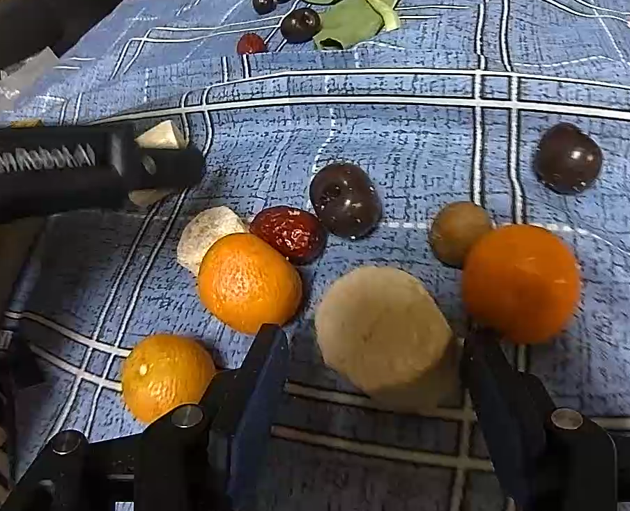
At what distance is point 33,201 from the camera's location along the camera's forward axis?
0.10m

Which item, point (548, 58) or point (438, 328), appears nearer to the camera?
point (438, 328)

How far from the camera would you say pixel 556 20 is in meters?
0.21

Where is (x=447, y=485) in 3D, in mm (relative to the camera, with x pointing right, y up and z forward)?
(35, -66, 104)

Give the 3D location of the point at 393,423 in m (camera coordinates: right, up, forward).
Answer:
(0.022, -0.051, 0.120)

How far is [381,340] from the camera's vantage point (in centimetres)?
10.8

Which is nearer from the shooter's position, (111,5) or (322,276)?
(322,276)

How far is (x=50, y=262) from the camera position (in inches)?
8.23

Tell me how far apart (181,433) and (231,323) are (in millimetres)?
64

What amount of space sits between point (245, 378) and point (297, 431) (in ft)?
0.15

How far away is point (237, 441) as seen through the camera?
0.242 ft

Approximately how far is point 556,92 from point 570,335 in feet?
0.33

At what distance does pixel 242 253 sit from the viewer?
0.442 feet

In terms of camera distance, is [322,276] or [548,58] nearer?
[322,276]

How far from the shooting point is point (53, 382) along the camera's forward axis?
0.16 m

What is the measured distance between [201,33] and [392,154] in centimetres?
24.6

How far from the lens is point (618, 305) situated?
0.372ft

